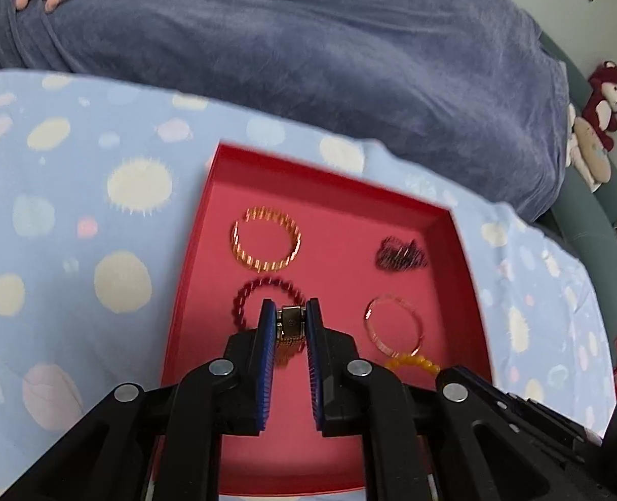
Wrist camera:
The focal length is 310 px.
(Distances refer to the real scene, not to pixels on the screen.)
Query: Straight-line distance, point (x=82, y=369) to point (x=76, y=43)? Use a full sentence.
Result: The real-world distance between point (x=82, y=369) and point (x=76, y=43) is approximately 80.6 cm.
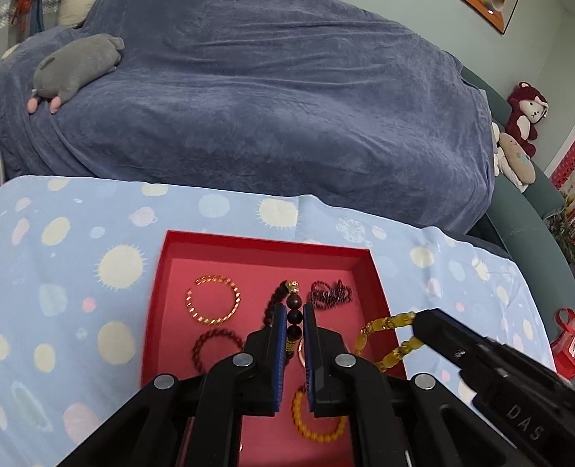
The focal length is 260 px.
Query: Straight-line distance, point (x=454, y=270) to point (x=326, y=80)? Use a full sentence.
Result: The real-world distance between point (x=454, y=270) and point (x=326, y=80) is approximately 87.9 cm.
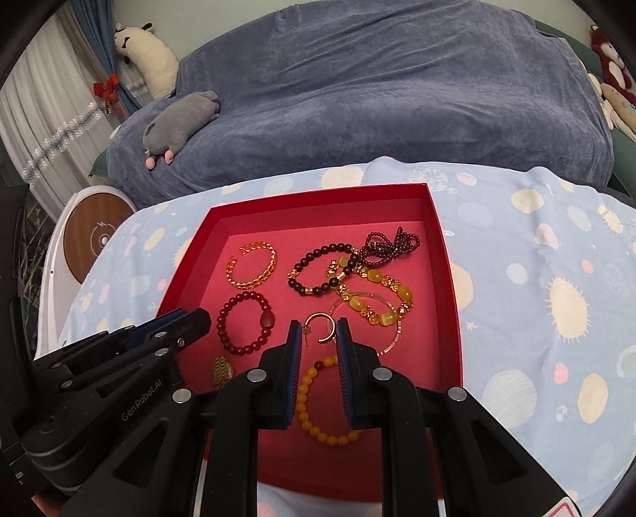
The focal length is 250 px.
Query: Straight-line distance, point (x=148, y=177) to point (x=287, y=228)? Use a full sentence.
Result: The real-world distance between point (x=148, y=177) and point (x=287, y=228) is approximately 98.8 cm.
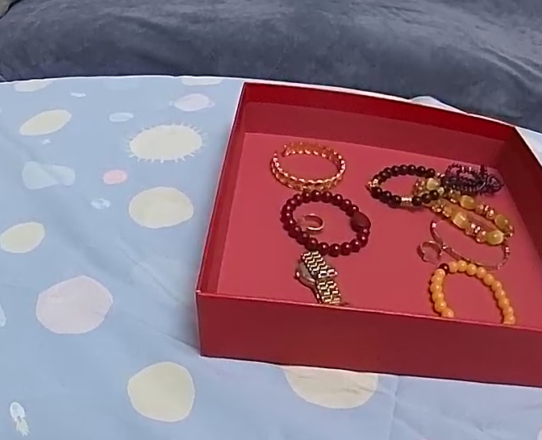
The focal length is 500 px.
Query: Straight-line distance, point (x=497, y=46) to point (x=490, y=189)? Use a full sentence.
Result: The real-world distance between point (x=497, y=46) and point (x=490, y=189) is approximately 70.0 cm.
